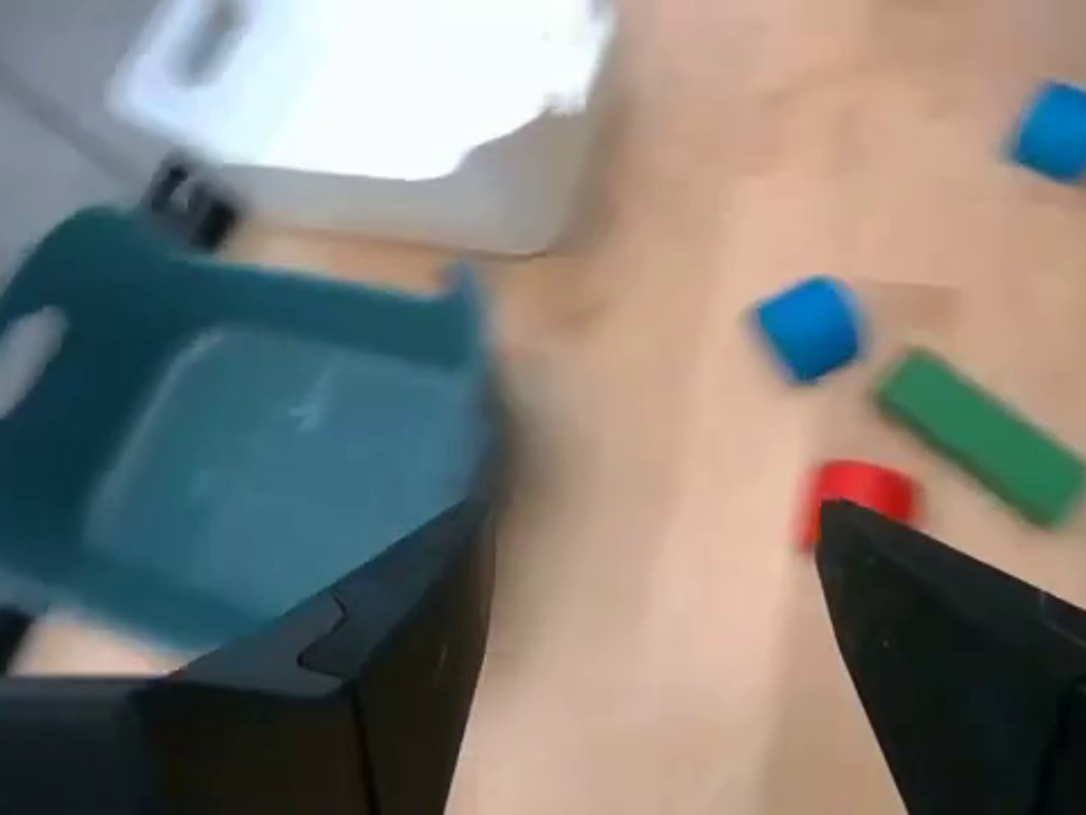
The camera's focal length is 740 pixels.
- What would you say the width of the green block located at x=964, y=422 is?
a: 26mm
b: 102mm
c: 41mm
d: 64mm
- a: 26mm
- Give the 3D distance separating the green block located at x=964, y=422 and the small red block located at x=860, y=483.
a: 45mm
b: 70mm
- a: 45mm
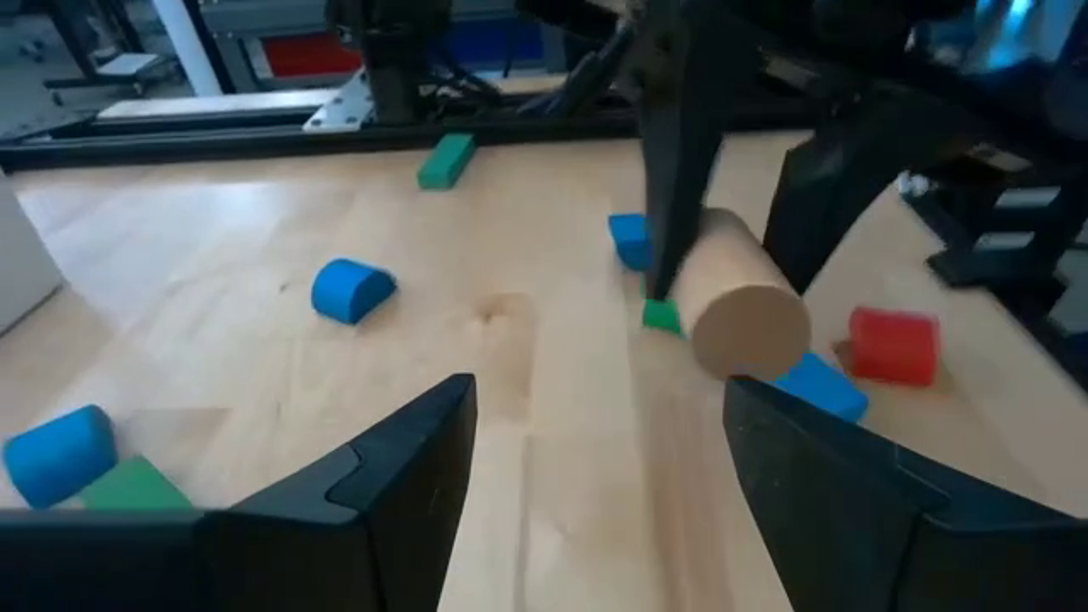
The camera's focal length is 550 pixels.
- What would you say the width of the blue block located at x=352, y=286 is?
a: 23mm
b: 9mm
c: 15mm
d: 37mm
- d: 37mm
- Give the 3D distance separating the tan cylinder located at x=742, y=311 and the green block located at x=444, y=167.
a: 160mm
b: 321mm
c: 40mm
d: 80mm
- b: 321mm
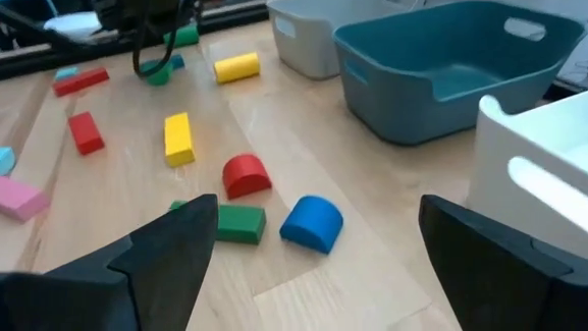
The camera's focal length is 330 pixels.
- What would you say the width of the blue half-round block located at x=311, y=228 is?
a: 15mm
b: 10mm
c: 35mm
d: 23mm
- c: 35mm
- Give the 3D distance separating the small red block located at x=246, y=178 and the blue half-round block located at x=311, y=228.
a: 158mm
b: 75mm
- b: 75mm
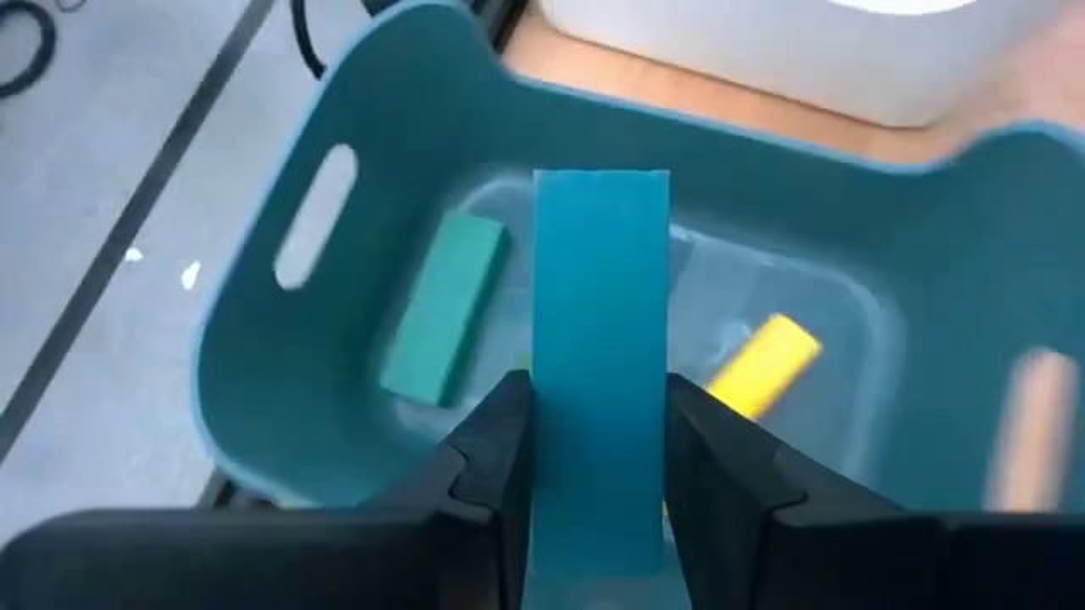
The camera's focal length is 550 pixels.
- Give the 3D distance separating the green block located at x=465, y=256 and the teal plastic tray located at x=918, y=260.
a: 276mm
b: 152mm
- b: 152mm
